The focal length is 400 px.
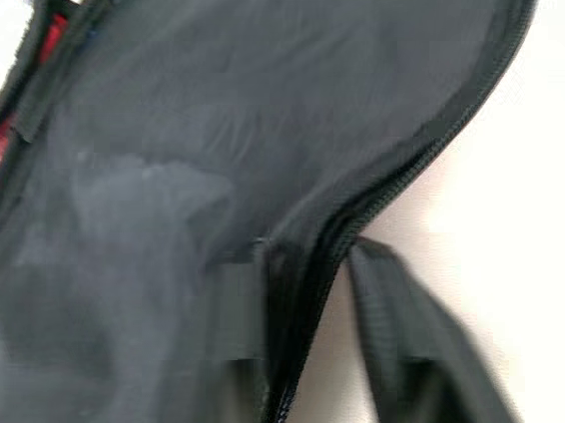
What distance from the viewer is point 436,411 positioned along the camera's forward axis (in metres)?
0.06

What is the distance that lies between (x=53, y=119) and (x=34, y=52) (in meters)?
0.03

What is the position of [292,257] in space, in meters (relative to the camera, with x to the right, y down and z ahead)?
(0.002, 0.011, 0.094)

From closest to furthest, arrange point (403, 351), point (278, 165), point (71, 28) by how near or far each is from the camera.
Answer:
point (403, 351)
point (278, 165)
point (71, 28)

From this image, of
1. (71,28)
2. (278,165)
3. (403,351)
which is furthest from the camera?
(71,28)

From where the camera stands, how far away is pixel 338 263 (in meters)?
0.09

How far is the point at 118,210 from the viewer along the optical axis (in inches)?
4.91

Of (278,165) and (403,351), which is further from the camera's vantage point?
(278,165)

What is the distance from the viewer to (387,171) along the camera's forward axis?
0.10 meters

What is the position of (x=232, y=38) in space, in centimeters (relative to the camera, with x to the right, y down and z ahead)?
(-1.7, -5.8, 13.3)

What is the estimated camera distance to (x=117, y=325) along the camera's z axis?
114mm

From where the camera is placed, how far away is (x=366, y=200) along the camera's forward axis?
0.09m

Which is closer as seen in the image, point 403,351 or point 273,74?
point 403,351

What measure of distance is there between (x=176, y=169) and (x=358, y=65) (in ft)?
0.20

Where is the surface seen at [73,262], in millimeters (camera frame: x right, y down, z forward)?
(-69, 17, 126)

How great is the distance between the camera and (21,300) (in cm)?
12.7

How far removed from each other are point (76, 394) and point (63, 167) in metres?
0.08

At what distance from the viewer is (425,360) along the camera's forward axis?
0.210ft

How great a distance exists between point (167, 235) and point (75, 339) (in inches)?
1.71

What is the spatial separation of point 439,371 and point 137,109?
12.2cm

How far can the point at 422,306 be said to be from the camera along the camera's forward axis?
0.07 meters

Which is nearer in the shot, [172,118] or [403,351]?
[403,351]
